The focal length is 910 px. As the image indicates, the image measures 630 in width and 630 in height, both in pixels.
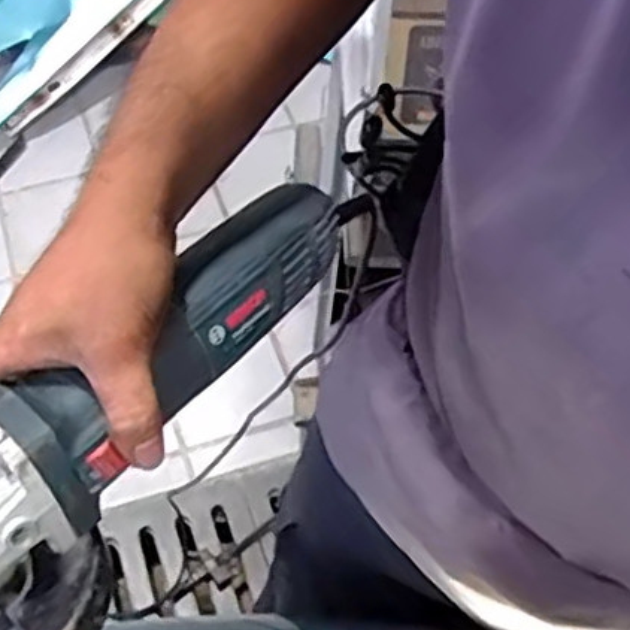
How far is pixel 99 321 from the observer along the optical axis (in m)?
0.378

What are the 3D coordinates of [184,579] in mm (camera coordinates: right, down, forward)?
(-194, 385, 1360)

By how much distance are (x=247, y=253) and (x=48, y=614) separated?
0.188m

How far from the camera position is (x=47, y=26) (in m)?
1.756

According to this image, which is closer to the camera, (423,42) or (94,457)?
(94,457)

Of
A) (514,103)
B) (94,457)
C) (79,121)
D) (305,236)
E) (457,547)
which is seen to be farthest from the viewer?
(79,121)

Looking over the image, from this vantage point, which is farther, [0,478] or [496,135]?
[0,478]

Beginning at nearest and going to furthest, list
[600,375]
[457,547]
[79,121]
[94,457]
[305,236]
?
[600,375] → [94,457] → [305,236] → [457,547] → [79,121]

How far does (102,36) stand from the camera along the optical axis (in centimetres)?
185.1

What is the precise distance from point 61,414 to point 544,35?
0.824 ft

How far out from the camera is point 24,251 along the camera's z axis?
1711 mm

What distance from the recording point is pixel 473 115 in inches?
12.29

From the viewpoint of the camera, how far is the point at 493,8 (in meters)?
0.278

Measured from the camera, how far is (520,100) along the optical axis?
292 mm

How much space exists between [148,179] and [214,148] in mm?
42

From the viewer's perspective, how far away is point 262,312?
1.493 ft

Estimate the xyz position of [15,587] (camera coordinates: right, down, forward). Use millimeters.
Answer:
(-132, 119, 400)

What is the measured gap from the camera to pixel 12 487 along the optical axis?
0.375m

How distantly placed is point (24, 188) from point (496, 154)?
1.633 metres

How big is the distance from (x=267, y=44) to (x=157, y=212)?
0.325 feet

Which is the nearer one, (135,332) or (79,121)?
(135,332)

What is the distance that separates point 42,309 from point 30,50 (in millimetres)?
1513

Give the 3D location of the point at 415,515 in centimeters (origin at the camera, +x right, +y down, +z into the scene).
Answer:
(6.1, 12.4, 59.3)
